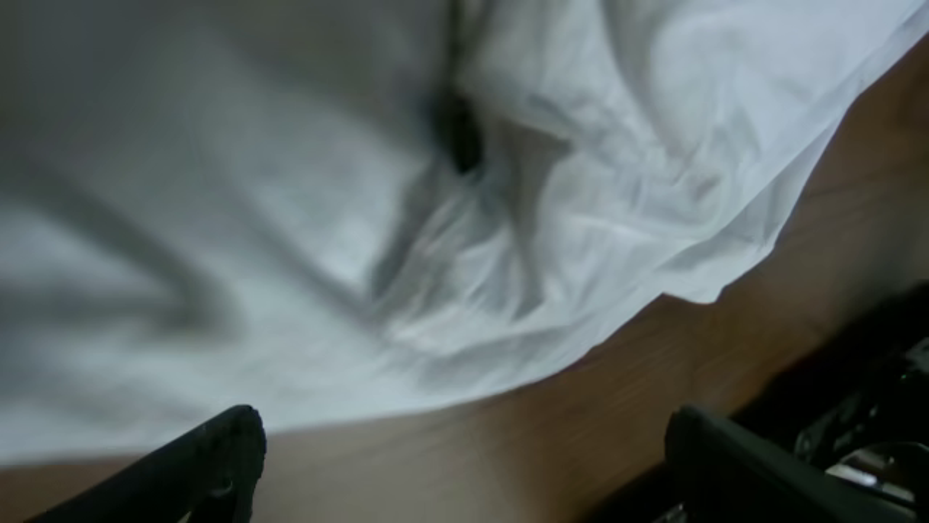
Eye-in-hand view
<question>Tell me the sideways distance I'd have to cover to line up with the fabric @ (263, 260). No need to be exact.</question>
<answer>5 cm to the left, more or less.</answer>
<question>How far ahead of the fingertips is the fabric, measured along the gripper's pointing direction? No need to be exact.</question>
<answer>Roughly 4 cm ahead of the tips.</answer>
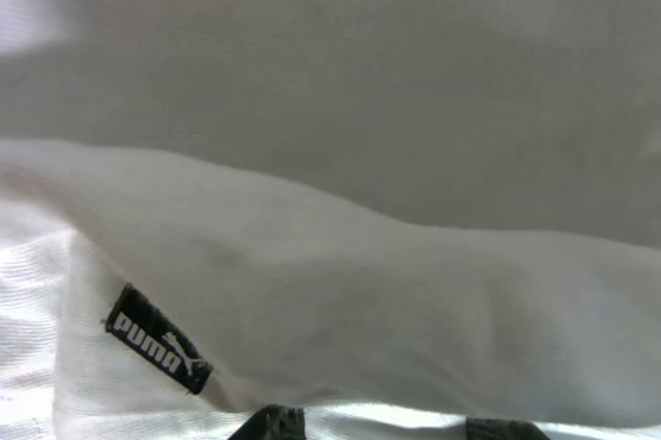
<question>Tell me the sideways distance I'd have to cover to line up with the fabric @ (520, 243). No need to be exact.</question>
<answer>3 cm to the right, more or less.</answer>
